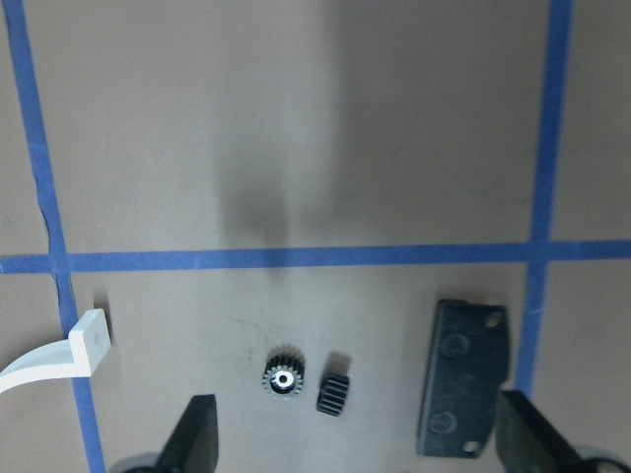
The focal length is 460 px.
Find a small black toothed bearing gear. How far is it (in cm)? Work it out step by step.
Location: (333, 388)
Edges: (328, 413), (338, 373)
Size in pixels = √((338 - 328)² + (413 - 373)²) = 41 px
Physical size ≈ 2.2 cm
Depth = focal length · physical size / size in pixels = 460 · 2.2 / 41 = 24.7 cm
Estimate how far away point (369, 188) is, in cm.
22.0
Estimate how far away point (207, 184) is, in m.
0.220
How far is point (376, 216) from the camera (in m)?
0.223
